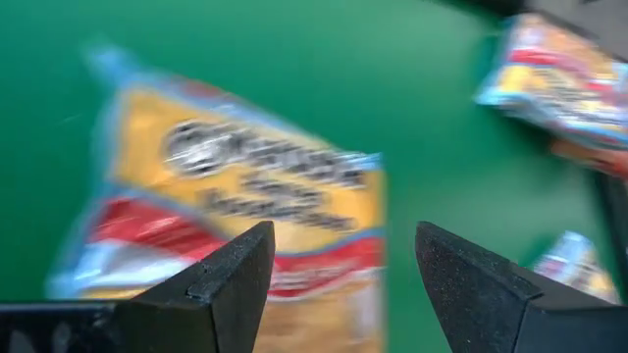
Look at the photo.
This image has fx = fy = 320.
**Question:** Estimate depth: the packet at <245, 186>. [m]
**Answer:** It's roughly 0.154 m from the lens.

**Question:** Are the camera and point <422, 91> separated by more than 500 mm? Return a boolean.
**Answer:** false

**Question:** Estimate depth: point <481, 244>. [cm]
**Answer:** The depth is 24.7 cm.

